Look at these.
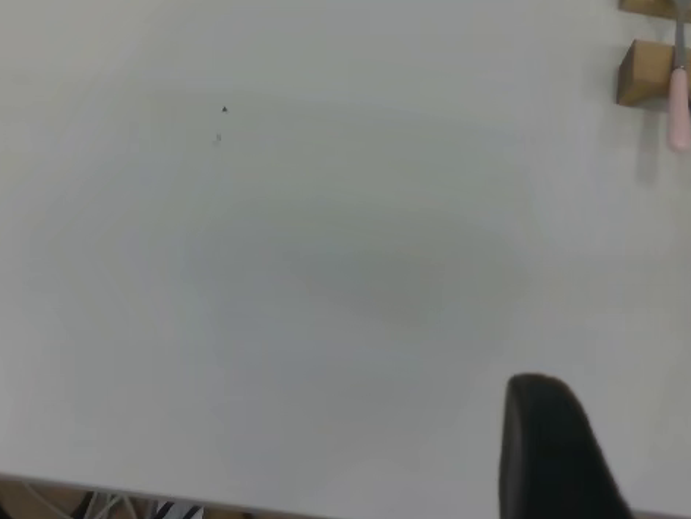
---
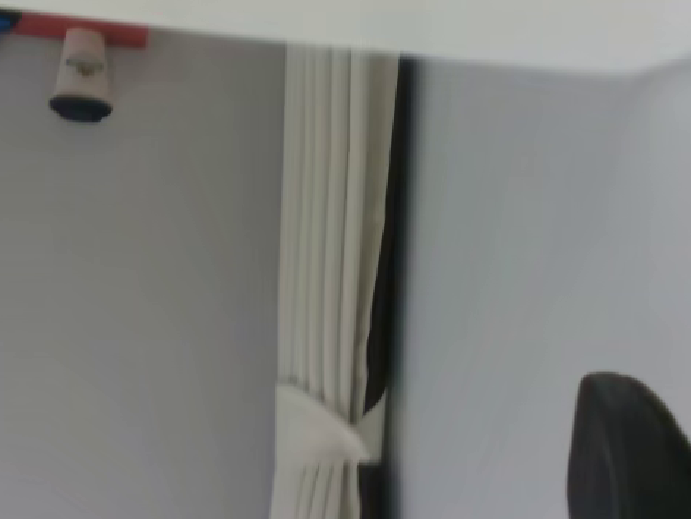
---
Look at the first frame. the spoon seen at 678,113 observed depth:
51.3cm
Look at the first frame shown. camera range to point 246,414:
47.1cm
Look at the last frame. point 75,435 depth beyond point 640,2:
90.5cm
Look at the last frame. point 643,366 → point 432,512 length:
48.9cm
